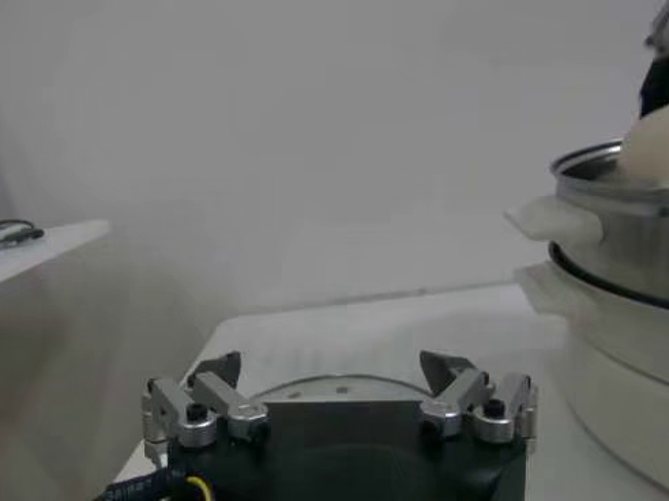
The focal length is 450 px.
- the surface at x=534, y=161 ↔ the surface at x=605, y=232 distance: 15.4 in
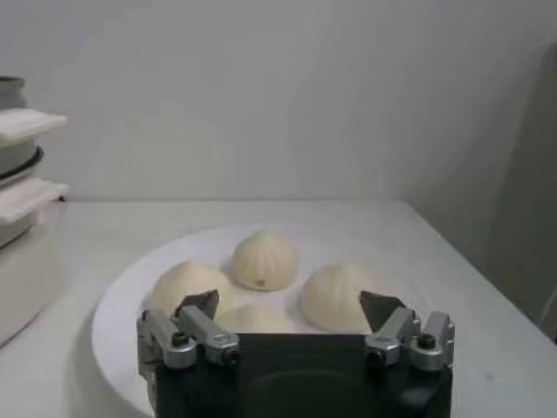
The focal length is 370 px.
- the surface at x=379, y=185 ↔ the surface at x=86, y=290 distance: 19.5 in
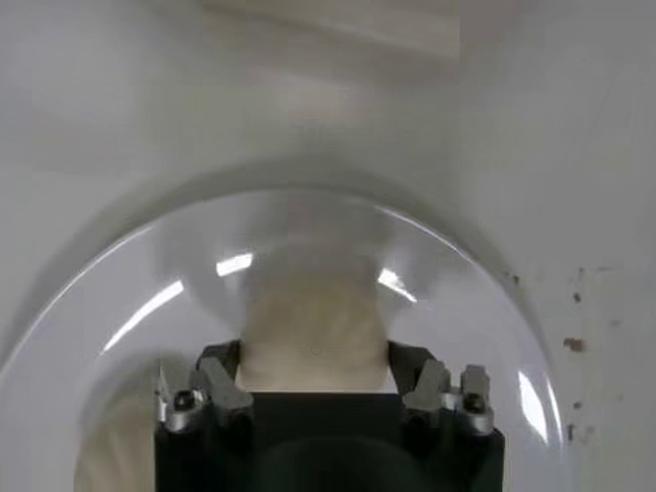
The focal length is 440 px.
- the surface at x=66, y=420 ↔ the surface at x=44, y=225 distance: 4.1 in
